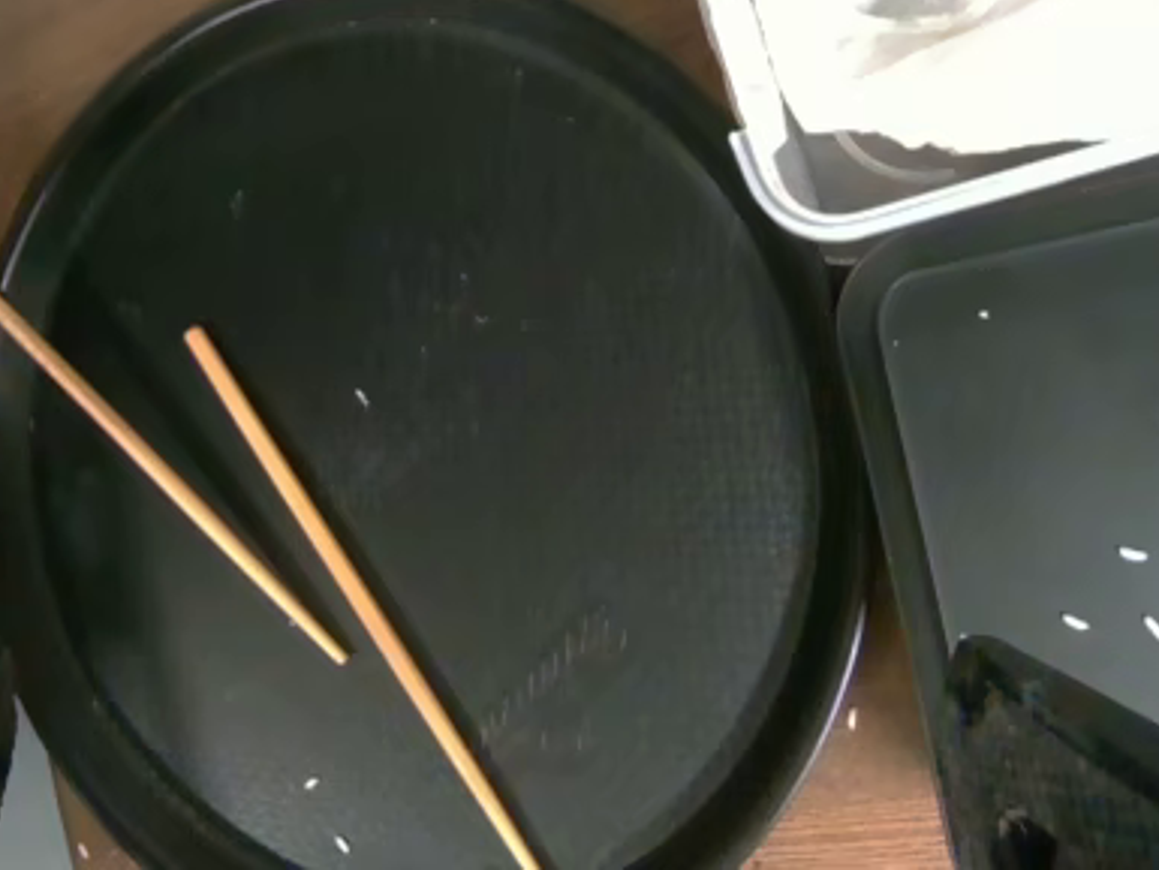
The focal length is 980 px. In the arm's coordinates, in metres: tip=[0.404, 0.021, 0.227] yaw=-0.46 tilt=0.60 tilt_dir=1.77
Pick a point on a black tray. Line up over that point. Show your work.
Black tray: at (1037, 314)
Going straight down, the gripper lands at: (757, 460)
Gap right in the picture ≈ 0.077 m
Gap up in the picture ≈ 0.045 m
Picture right, in the arm's axes = (cos(yaw), sin(yaw)) = (cos(-0.46), sin(-0.46)) = (0.896, -0.444)
Picture up, in the arm's axes = (-sin(yaw), cos(yaw)) = (0.444, 0.896)
Move = gap right × picture right + gap up × picture up = 0.077 × (0.896, -0.444) + 0.045 × (0.444, 0.896) = (0.089, 0.006) m
Goal = tip + move = (0.404, 0.021) + (0.089, 0.006) = (0.493, 0.027) m
Length of the move = √(0.089² + 0.006²) = 0.089 m
Lined up to begin with (within 0.02 m)? 0.089 ≥ 0.02, so no
